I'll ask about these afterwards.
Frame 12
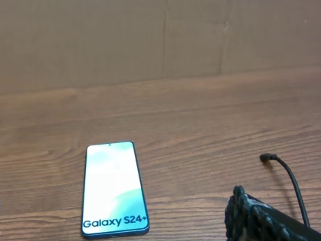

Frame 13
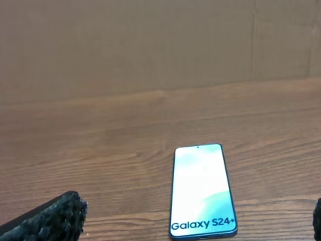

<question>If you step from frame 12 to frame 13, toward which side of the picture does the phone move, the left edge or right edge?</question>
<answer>right edge</answer>
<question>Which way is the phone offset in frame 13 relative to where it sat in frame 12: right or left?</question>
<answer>right</answer>
